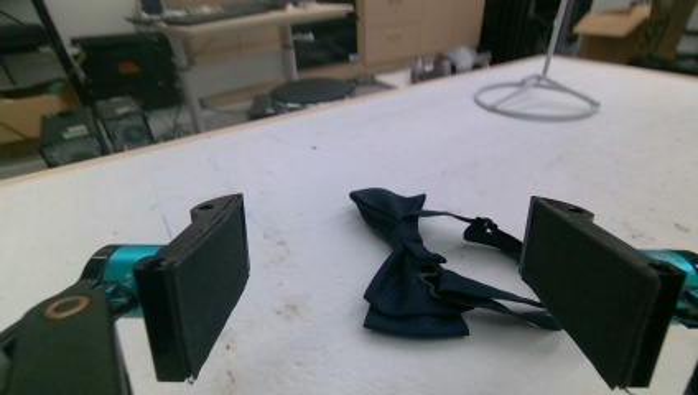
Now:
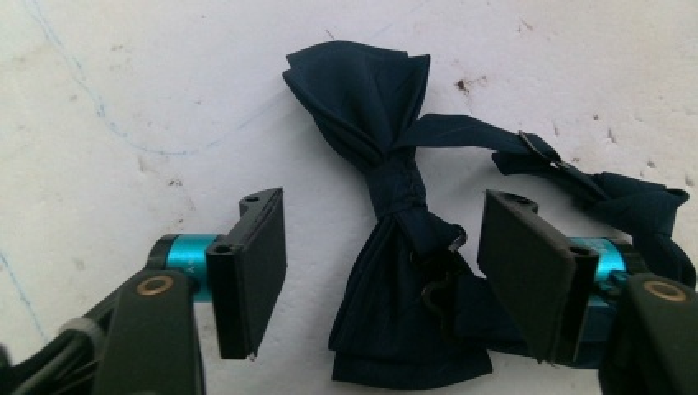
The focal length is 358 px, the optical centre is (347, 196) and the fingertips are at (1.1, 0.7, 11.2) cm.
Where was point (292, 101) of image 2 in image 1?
[351, 215]
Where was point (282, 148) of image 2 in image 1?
[343, 232]
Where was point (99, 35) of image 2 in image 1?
[255, 189]
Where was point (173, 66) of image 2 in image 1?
[290, 201]
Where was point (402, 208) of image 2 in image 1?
[409, 240]
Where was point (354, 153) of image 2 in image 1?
[382, 225]
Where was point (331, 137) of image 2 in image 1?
[369, 219]
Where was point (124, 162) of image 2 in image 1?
[255, 234]
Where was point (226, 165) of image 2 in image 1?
[311, 237]
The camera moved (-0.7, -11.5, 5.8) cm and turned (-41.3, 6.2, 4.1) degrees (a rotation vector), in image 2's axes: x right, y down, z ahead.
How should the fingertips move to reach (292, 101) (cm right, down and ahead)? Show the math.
In image 1: (351, 215)
Lens distortion: small
Corrected for the turn = (351, 215) rotated by (41.3, -6.2, -4.1) degrees = (296, -86)
Shift in y = -86 - 101 = -187 px
Pixels from centre = -86 - 196 = -282 px
Depth = (focal length * move down - pixels from centre * move ahead) / shift = (358 * (-11.5) - (-282) * 5.8) / (-187) = (-4117 - (-1635.6)) / (-187) = -2481.4 / (-187) = 13.3 cm
Right of the camera = (x - centre x) * depth / focal length = (292 - 347) * 13.3 / 358 = -2.0 cm
Down from the camera = (y - centre y) * depth / focal length = (101 - 196) * 13.3 / 358 = -3.5 cm
From the fingertips = (right, down, depth) - fingertips = (-2.0, -3.5, 13.3) - (1.1, 0.7, 11.2) = (-3.1, -4.2, 2.1) cm
Between the fingers? no
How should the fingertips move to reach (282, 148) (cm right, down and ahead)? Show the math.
In image 1: (343, 232)
Lens distortion: small
Corrected for the turn = (343, 232) rotated by (41.3, -6.2, -4.1) degrees = (289, -59)
Shift in y = -59 - 148 = -207 px
Pixels from centre = -59 - 196 = -255 px
Depth = (focal length * move down - pixels from centre * move ahead) / shift = (358 * (-11.5) - (-255) * 5.8) / (-207) = (-4117 - (-1479)) / (-207) = -2638 / (-207) = 12.7 cm
Right of the camera = (x - centre x) * depth / focal length = (282 - 347) * 12.7 / 358 = -2.3 cm
Down from the camera = (y - centre y) * depth / focal length = (148 - 196) * 12.7 / 358 = -1.7 cm
From the fingertips = (right, down, depth) - fingertips = (-2.3, -1.7, 12.7) - (1.1, 0.7, 11.2) = (-3.4, -2.4, 1.5) cm
Between the fingers? no
